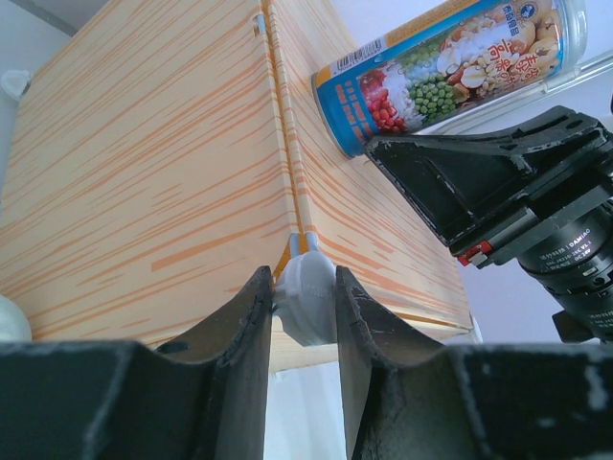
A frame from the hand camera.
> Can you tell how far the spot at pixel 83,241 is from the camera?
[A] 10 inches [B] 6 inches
[A] 10 inches
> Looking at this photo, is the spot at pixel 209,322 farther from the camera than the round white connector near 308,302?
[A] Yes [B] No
[B] No
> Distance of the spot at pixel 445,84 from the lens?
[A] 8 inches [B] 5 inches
[A] 8 inches
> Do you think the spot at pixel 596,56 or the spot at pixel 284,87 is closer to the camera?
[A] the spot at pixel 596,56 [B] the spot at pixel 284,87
[B] the spot at pixel 284,87
